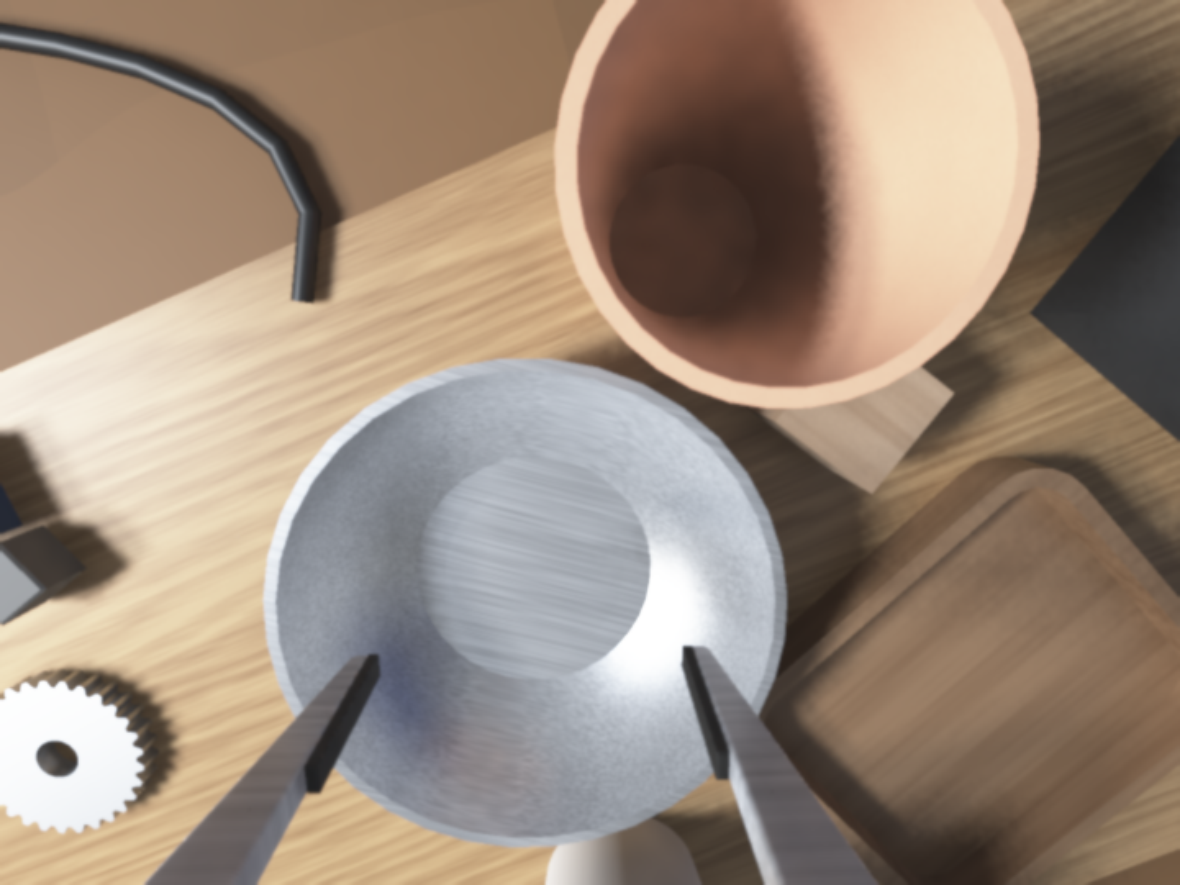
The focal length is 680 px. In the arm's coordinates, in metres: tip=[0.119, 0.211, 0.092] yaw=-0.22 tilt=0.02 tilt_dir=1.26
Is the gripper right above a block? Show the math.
Block: at (864, 426)
Going straight down, the gripper lands at: (542, 559)
Gap right in the image: about 0.084 m
Gap up in the image: about 0.043 m
Image right, in the arm's axes = (cos(yaw), sin(yaw)) = (cos(-0.22), sin(-0.22)) = (0.976, -0.218)
Image up, in the arm's axes = (-sin(yaw), cos(yaw)) = (0.218, 0.976)
Move = gap right * image right + gap up * image up = 0.084 * (0.976, -0.218) + 0.043 * (0.218, 0.976) = (0.091, 0.024) m
Goal = tip + move = (0.119, 0.211) + (0.091, 0.024) = (0.210, 0.235) m
Distance to move = sqrt(0.091^2 + 0.024^2) = 0.094 m
Lined up (within 0.02 m)? 0.094 >= 0.02, so no
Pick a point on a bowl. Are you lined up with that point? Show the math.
Bowl: at (525, 597)
Going straight down, the gripper lands at: (542, 559)
Gap right in the image: about -0.005 m
Gap up in the image: about -0.012 m
Image right, in the arm's axes = (cos(yaw), sin(yaw)) = (cos(-0.22), sin(-0.22)) = (0.976, -0.218)
Image up, in the arm's axes = (-sin(yaw), cos(yaw)) = (0.218, 0.976)
Move = gap right * image right + gap up * image up = -0.005 * (0.976, -0.218) + (-0.012) * (0.218, 0.976) = (-0.007, -0.011) m
Goal = tip + move = (0.119, 0.211) + (-0.007, -0.011) = (0.112, 0.200) m
Distance to move = sqrt((-0.007)^2 + (-0.011)^2) = 0.013 m
Lined up (within 0.02 m)? 0.013 < 0.02, so yes
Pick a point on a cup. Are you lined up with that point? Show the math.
Cup: at (795, 184)
Going straight down, the gripper lands at: (542, 559)
Gap right in the image: about 0.063 m
Gap up in the image: about 0.101 m
Image right, in the arm's axes = (cos(yaw), sin(yaw)) = (cos(-0.22), sin(-0.22)) = (0.976, -0.218)
Image up, in the arm's axes = (-sin(yaw), cos(yaw)) = (0.218, 0.976)
Move = gap right * image right + gap up * image up = 0.063 * (0.976, -0.218) + 0.101 * (0.218, 0.976) = (0.084, 0.085) m
Goal = tip + move = (0.119, 0.211) + (0.084, 0.085) = (0.203, 0.296) m
Distance to move = sqrt(0.084^2 + 0.085^2) = 0.120 m
Lined up (within 0.02 m)? 0.120 >= 0.02, so no
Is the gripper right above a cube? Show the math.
Cube: at (33, 571)
Going straight down, the gripper lands at: (542, 559)
Gap right in the image: about -0.141 m
Gap up in the image: about 0.004 m
Image right, in the arm's axes = (cos(yaw), sin(yaw)) = (cos(-0.22), sin(-0.22)) = (0.976, -0.218)
Image up, in the arm's axes = (-sin(yaw), cos(yaw)) = (0.218, 0.976)
Move = gap right * image right + gap up * image up = -0.141 * (0.976, -0.218) + 0.004 * (0.218, 0.976) = (-0.137, 0.035) m
Goal = tip + move = (0.119, 0.211) + (-0.137, 0.035) = (-0.018, 0.246) m
Distance to move = sqrt((-0.137)^2 + 0.035^2) = 0.141 m
Lined up (within 0.02 m)? 0.141 >= 0.02, so no
